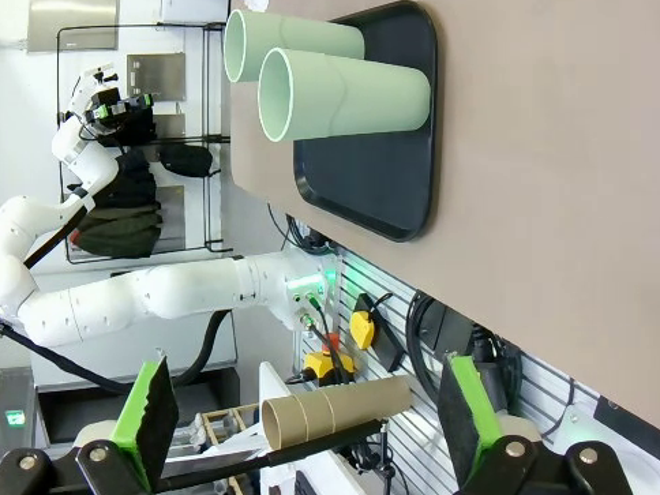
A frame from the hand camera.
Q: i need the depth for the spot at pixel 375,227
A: 58.3 cm.
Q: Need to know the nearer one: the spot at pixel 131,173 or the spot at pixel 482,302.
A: The spot at pixel 482,302.
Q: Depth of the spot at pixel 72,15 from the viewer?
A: 352.2 cm.
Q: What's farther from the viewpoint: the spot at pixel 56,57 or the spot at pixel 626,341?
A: The spot at pixel 56,57.
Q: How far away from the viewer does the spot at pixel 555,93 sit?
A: 34.3 cm.
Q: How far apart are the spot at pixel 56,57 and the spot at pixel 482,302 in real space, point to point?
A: 435.2 cm.
